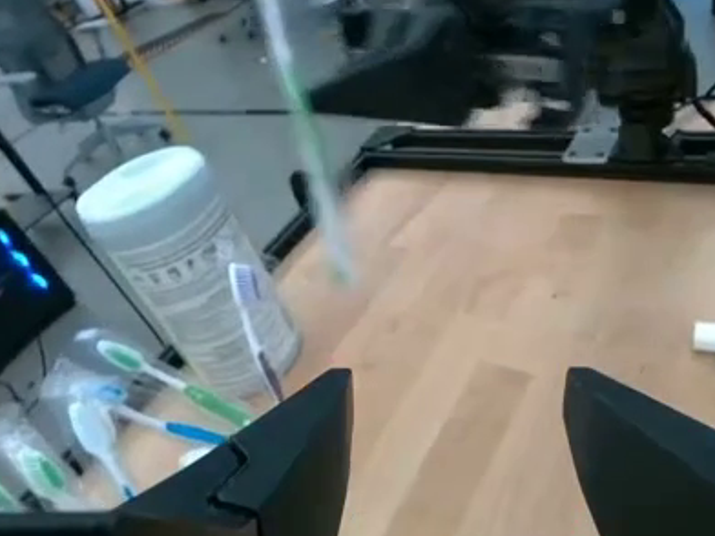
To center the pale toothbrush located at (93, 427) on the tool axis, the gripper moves 180 mm to the left and 129 mm down.
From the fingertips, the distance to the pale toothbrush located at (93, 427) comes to 286 mm.
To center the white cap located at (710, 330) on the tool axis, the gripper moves 225 mm to the right and 131 mm down.
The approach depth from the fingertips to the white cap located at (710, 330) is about 315 mm.
